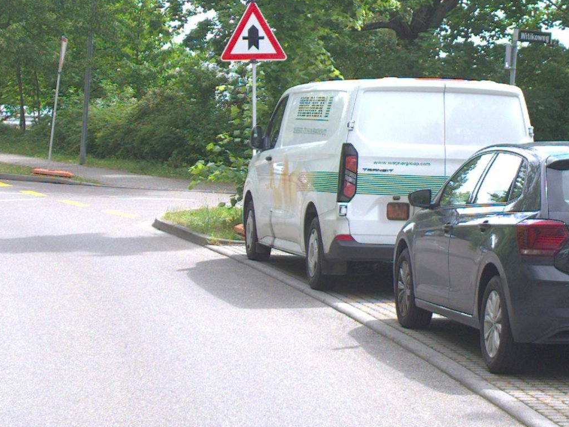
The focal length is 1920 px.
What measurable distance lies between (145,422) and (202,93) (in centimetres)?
3590

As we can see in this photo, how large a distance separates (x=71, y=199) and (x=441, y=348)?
21.3 meters

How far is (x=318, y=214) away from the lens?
1787 centimetres

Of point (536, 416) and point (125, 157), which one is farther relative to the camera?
point (125, 157)

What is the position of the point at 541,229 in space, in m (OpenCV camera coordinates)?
(1.56, 0.10, 11.60)

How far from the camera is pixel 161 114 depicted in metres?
46.6

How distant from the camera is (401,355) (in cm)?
1325

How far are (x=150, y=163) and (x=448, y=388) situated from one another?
32893 mm

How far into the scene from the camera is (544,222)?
11683mm

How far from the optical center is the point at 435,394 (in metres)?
11.5

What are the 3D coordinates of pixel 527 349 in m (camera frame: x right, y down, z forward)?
(1.48, 0.82, 11.70)

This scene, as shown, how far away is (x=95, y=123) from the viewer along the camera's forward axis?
161ft

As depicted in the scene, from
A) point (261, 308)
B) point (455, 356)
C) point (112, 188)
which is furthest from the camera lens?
point (112, 188)

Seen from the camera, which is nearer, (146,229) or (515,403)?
(515,403)

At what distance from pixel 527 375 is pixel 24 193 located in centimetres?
2486

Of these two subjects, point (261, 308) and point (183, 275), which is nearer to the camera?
point (261, 308)

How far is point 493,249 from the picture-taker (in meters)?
12.4

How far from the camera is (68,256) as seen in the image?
2218cm

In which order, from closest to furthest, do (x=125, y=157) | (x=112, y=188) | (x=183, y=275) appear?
1. (x=183, y=275)
2. (x=112, y=188)
3. (x=125, y=157)

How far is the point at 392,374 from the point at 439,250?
1719 mm

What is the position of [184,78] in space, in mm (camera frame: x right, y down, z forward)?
(-2669, -3569, 51056)

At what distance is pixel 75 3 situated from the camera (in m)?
42.8

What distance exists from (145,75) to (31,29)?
9.87 m
